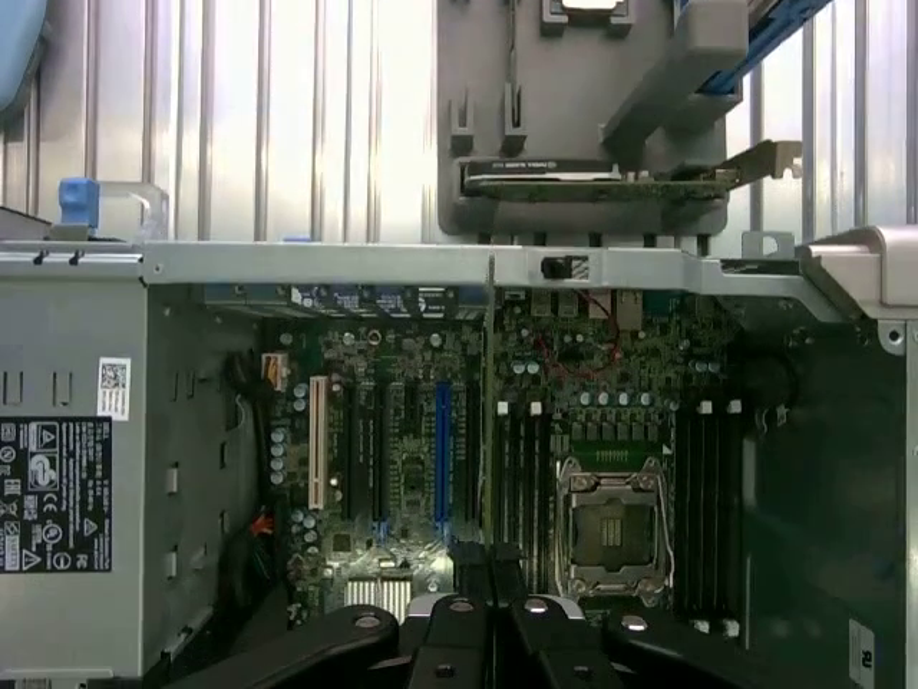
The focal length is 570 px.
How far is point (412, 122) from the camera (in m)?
0.401
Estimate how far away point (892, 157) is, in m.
0.419
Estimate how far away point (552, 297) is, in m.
0.372
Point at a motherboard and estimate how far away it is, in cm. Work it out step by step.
Position in the image: (578, 381)
Opposite edges: (270, 463), (679, 443)
Size in the image = sqrt((679 - 270)**2 + (463 - 443)**2) = 409 px
True size ~ 27.5 cm
Depth = focal length * true size / size in the image = 570 * 27.5 / 409 = 38.3 cm
